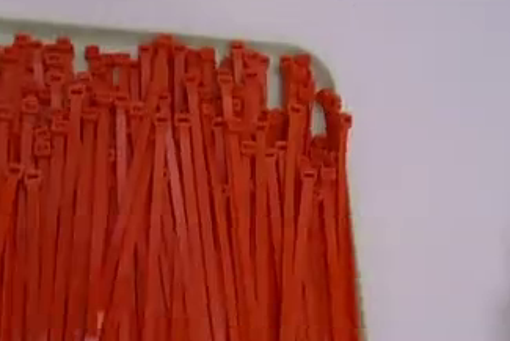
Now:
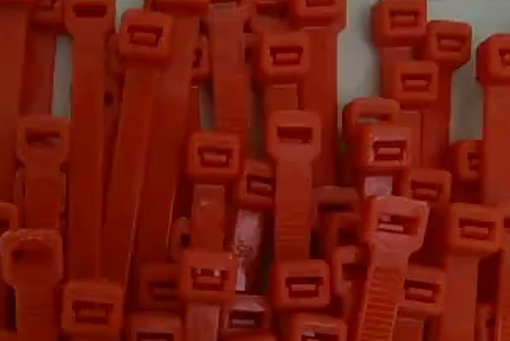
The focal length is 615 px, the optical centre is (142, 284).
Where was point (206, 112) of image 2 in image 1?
[30, 77]
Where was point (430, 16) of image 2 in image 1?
[102, 51]
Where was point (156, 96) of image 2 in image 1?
[13, 70]
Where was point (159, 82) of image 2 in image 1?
[14, 67]
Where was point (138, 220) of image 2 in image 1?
[9, 103]
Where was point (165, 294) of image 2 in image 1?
[17, 121]
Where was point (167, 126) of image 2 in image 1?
[17, 78]
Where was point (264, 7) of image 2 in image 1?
[48, 48]
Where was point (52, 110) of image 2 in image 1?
out of view
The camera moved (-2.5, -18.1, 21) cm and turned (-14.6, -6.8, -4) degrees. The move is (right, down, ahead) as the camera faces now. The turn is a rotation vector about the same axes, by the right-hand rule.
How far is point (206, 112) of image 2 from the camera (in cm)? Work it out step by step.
Same point in image 1: (30, 77)
Lens distortion: small
Without the rotation = (30, 77) rotated by (14.6, 6.8, 4) degrees = (117, -120)
Parallax in y = -120 - 112 = -232 px
Pixels from centre = -120 - 284 = -404 px
Depth = (focal length * move down - pixels from centre * move ahead) / parallax = (615 * (-18.1) - (-404) * 21) / (-232) = (-11131.5 - (-8484)) / (-232) = -2647.5 / (-232) = 11.4 cm
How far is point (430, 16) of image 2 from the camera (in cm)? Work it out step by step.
Same point in image 1: (102, 51)
Lens distortion: small
Without the rotation = (102, 51) rotated by (14.6, 6.8, 4) degrees = (200, -153)
Parallax in x = 200 - 430 = -230 px
Pixels from centre = 200 - 142 = 58 px
Depth = (focal length * move right - pixels from centre * move ahead) / parallax = (615 * (-2.5) - 58 * 21) / (-230) = (-1537.5 - 1218) / (-230) = -2755.5 / (-230) = 12.0 cm
